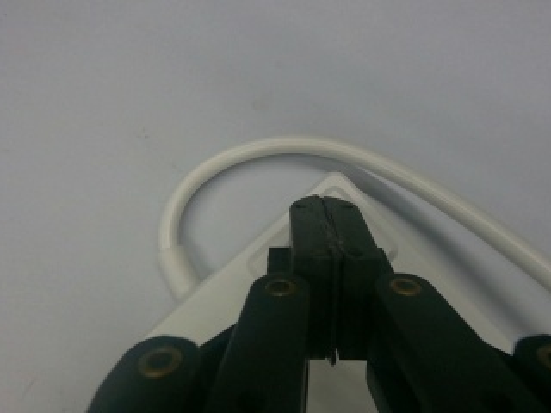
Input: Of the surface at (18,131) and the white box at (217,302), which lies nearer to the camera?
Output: white box at (217,302)
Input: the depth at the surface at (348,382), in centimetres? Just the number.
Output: 9.3
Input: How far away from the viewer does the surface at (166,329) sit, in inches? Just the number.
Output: 4.4
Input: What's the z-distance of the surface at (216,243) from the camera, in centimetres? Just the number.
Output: 14.3
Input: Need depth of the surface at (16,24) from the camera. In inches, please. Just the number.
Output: 7.2
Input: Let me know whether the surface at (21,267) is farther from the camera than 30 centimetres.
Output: No
